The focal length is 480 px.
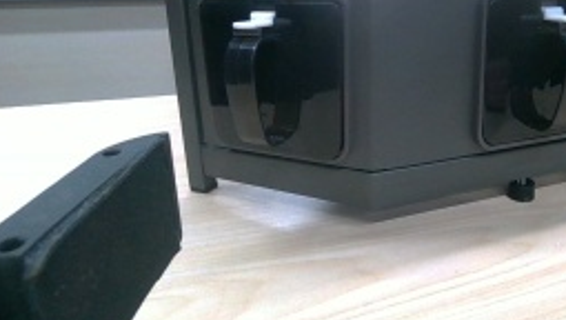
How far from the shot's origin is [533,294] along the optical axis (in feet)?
0.586

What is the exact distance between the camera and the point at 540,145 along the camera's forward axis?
0.250 meters

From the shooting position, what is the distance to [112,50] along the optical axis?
1.563 meters

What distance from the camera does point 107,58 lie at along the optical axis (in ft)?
5.148

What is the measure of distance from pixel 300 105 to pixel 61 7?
4.842 feet

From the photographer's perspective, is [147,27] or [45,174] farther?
[147,27]

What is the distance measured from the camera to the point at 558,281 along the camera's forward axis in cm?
18.5

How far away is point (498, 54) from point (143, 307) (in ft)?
0.620

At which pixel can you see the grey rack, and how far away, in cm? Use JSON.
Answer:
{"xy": [420, 61], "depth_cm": 21.1}

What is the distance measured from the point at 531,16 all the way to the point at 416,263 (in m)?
0.129

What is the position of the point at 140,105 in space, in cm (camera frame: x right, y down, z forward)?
(-14.5, -5.7, 52.4)

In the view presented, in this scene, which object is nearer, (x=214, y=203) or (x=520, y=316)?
(x=520, y=316)

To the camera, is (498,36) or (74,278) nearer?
(74,278)

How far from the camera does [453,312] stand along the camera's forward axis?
17.5 cm

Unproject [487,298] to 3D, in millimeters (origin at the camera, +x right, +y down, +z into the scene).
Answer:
(78, 53, 180)

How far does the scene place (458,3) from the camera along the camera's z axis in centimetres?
20.7

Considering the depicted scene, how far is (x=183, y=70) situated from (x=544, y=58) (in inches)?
7.22

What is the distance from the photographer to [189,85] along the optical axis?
10.27 inches
